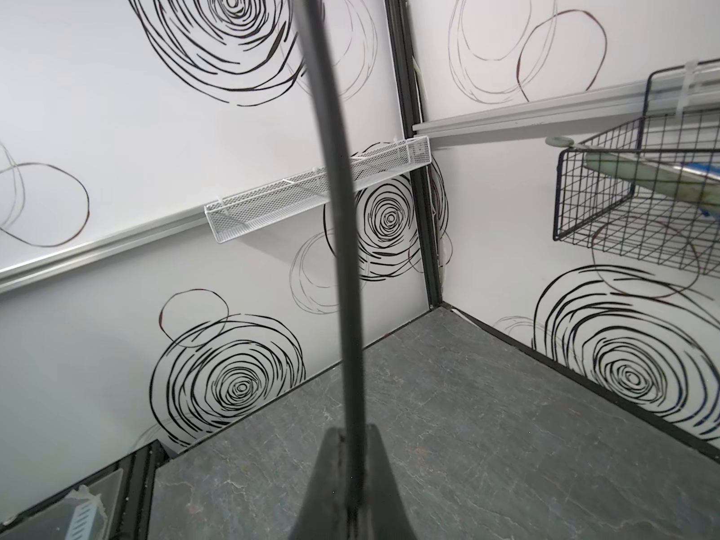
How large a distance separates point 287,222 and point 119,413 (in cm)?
47.7

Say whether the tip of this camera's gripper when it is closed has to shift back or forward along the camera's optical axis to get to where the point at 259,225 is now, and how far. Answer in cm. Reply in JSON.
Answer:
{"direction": "forward", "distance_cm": 41.5}

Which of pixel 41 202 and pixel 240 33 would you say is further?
pixel 240 33

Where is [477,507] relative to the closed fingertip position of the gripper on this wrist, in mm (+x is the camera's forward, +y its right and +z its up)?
(309, 158, -242)

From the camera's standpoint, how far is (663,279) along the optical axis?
1.404 feet

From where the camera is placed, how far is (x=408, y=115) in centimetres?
68.0

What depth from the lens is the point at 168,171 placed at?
0.511 metres

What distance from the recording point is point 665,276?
424mm

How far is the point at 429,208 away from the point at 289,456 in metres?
0.583

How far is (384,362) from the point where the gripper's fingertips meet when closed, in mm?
598

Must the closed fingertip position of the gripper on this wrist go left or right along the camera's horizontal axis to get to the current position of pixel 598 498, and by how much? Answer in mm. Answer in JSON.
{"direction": "right", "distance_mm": 300}

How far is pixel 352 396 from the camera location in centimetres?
7.3

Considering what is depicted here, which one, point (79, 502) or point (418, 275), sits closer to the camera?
point (79, 502)

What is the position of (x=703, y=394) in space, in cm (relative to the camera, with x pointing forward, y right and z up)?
(42.9, 46.8, -15.9)

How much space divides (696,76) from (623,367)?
0.397 meters

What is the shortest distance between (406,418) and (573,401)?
0.271m

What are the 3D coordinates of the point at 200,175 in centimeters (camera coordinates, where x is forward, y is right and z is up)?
(53.4, -28.8, 16.0)

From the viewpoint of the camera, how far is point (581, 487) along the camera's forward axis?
1.313 feet

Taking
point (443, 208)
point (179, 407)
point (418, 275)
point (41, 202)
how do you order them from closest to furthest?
1. point (41, 202)
2. point (179, 407)
3. point (443, 208)
4. point (418, 275)

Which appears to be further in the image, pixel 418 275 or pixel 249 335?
pixel 418 275

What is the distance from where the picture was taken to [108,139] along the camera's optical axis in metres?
0.463

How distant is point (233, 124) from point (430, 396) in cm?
59.2

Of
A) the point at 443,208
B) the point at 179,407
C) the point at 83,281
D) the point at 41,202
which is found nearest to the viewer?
the point at 41,202

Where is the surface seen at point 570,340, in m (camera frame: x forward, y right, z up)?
(0.575, 0.390, -0.123)

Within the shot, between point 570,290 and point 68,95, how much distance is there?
85.8cm

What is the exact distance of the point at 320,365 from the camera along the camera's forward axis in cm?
75.8

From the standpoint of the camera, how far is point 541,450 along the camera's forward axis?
0.449 metres
